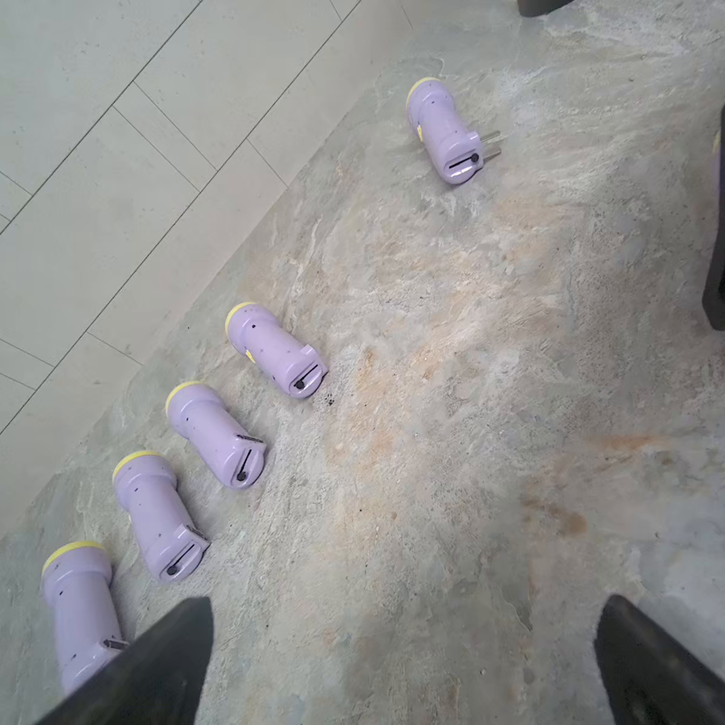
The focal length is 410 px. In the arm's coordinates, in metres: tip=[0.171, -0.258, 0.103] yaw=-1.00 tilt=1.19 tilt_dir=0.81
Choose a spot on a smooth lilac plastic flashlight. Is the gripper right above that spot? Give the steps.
Smooth lilac plastic flashlight: at (173, 545)
Going straight down, the gripper lands at: (532, 651)
Offset right in the picture ≈ -0.229 m
Offset up in the picture ≈ 0.070 m
Picture right, in the arm's axes = (cos(yaw), sin(yaw)) = (cos(-1.00), sin(-1.00)) = (0.540, -0.841)
Picture up, in the arm's axes = (-sin(yaw), cos(yaw)) = (0.841, 0.540)
Move = offset right × picture right + offset up × picture up = -0.229 × (0.540, -0.841) + 0.070 × (0.841, 0.540) = (-0.065, 0.230) m
Target = tip + move = (0.171, -0.258) + (-0.065, 0.230) = (0.106, -0.028) m
Length of the move = √((-0.065)² + 0.230²) = 0.239 m
Lined up (within 0.02 m)? 0.239 ≥ 0.02, so no
